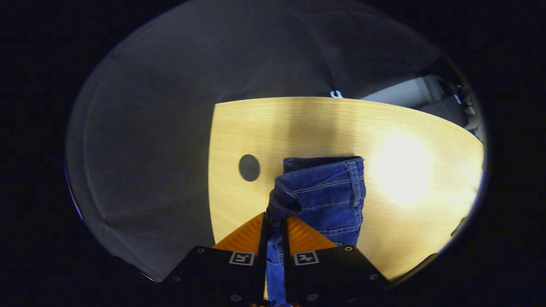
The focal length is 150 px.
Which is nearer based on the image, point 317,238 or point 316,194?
point 317,238

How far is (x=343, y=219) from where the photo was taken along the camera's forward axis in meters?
0.13

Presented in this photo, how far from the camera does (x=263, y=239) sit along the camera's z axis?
9.0 cm

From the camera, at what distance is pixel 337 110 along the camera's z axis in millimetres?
184

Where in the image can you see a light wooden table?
(412, 125)

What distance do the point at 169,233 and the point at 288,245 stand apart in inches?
12.80

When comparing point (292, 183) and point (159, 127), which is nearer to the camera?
point (292, 183)

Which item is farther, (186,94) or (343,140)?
(186,94)

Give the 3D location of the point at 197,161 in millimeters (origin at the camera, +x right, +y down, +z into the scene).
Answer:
(-176, 20, 295)

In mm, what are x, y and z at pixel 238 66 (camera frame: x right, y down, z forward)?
(-90, -261, 297)

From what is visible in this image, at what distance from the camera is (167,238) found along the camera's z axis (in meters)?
0.21

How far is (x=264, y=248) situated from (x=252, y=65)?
1.405ft

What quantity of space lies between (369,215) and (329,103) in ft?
0.65

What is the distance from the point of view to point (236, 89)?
1.115 ft

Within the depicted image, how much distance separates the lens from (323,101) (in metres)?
0.19

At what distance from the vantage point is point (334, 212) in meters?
0.14

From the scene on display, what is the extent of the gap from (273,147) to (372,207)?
7.70 inches

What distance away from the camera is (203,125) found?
0.952 ft
